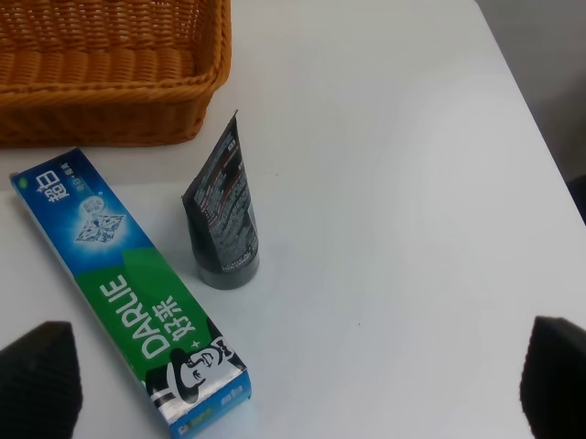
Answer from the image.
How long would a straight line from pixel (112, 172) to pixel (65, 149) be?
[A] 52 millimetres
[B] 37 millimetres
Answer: [A]
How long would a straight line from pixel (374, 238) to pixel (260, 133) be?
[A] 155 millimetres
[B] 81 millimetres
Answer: [A]
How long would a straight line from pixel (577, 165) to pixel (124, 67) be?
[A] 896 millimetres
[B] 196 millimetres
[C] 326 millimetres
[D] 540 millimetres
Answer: [A]
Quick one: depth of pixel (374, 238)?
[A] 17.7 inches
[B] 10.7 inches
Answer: [A]
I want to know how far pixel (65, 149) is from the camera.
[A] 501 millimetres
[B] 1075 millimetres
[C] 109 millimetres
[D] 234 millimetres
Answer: [A]
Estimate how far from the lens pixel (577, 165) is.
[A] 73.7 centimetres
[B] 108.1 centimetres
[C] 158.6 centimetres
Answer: [B]
